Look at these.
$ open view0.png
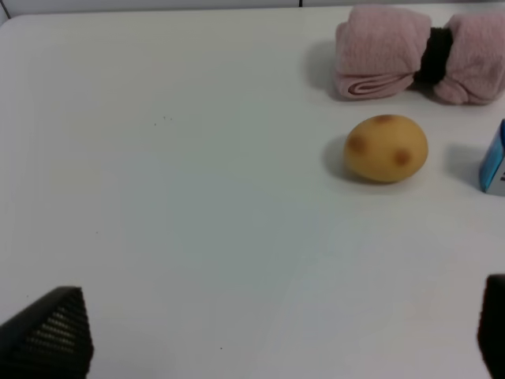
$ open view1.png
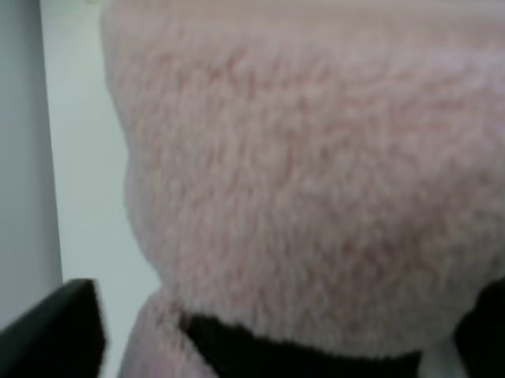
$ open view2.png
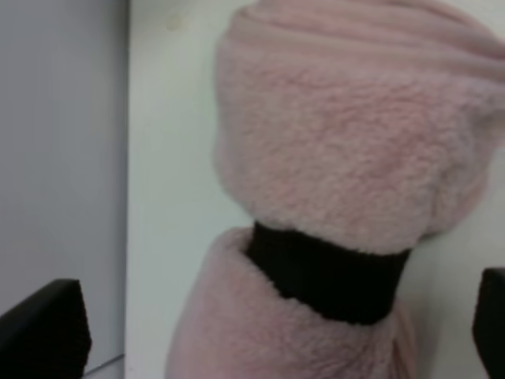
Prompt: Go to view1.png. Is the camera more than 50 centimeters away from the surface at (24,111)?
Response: No

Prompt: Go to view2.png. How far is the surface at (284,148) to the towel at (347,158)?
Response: 1.5 centimeters

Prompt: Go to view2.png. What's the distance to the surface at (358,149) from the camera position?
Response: 10.7 centimeters

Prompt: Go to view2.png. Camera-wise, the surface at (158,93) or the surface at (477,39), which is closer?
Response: The surface at (477,39)

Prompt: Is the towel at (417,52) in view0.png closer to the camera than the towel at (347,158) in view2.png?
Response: No

